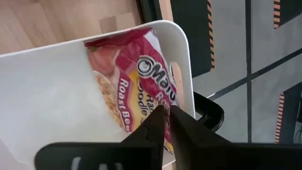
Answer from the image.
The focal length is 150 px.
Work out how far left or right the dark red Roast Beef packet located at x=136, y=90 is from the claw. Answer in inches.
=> Left 0.9 in.
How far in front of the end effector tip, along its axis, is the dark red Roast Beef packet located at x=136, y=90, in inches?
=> 0.8 in.
